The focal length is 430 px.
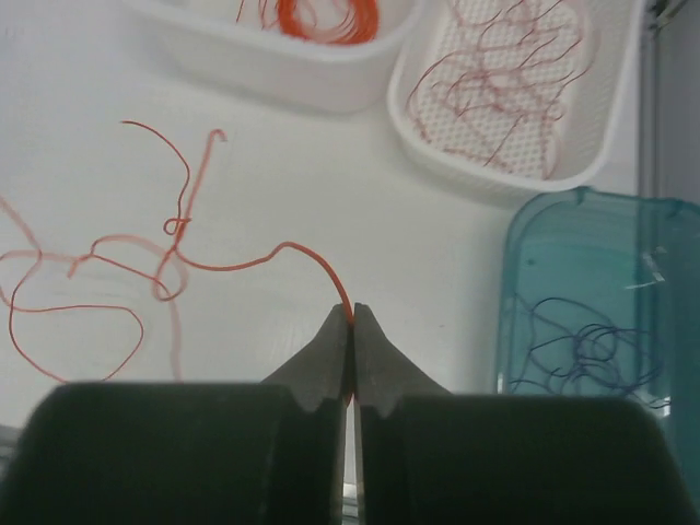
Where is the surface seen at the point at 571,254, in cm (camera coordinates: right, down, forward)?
(26.5, -1.7, 51.0)

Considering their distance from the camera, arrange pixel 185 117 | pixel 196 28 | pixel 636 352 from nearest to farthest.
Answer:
pixel 196 28 < pixel 636 352 < pixel 185 117

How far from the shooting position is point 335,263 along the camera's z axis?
50.0cm

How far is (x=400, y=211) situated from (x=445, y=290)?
0.108 metres

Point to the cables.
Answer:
(224, 267)

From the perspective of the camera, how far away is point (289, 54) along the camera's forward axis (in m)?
0.397

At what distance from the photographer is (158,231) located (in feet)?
1.655

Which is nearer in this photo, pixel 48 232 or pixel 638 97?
pixel 48 232

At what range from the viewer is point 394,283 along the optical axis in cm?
49.6

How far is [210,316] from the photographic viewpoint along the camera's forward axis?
0.485 metres

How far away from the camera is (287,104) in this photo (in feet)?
1.776

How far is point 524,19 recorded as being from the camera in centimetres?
56.4

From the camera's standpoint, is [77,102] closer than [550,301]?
No

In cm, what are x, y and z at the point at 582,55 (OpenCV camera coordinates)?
(30.1, -27.7, 54.9)

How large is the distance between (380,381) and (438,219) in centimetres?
45.2

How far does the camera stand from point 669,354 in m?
0.480

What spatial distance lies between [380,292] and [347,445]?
414mm

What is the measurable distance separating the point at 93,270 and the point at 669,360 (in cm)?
67.0
